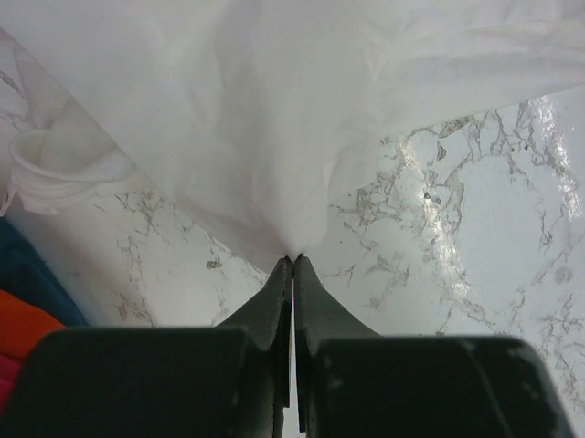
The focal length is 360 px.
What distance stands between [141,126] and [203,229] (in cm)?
7.3

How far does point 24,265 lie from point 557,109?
0.346m

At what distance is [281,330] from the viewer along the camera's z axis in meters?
0.076

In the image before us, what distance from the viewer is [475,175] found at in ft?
0.760

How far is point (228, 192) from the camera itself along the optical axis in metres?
0.214

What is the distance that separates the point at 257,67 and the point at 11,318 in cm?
19.6

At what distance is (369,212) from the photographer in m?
0.235

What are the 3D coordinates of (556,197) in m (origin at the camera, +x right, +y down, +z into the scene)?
(0.172, -0.015, 0.236)

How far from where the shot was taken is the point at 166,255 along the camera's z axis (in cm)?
23.7

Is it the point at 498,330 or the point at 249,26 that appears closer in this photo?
the point at 249,26

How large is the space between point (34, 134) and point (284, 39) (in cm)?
15.7

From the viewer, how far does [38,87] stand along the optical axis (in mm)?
211

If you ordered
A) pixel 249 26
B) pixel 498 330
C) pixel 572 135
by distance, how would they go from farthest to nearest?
pixel 498 330 > pixel 572 135 > pixel 249 26

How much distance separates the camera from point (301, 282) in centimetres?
11.1

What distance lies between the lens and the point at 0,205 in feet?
0.739

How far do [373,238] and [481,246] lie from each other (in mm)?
75

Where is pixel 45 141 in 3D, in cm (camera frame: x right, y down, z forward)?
(-14.9, -4.7, 20.9)

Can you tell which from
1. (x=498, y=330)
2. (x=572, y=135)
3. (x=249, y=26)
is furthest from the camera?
(x=498, y=330)

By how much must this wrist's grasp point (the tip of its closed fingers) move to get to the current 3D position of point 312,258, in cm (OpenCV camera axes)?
(1.1, 0.7, 9.2)

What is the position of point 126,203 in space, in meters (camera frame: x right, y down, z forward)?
(-0.110, -0.011, 0.229)

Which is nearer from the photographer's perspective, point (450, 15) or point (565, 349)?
point (450, 15)

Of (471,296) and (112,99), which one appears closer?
(112,99)

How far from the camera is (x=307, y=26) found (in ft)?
0.650

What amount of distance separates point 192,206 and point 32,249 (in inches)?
4.34

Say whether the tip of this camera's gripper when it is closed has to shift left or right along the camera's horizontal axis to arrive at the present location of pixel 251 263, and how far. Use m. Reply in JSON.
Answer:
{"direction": "left", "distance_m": 0.028}

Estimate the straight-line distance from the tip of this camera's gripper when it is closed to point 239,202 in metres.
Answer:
0.076

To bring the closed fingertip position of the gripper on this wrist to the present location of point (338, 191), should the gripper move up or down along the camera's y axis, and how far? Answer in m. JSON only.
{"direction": "up", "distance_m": 0.037}
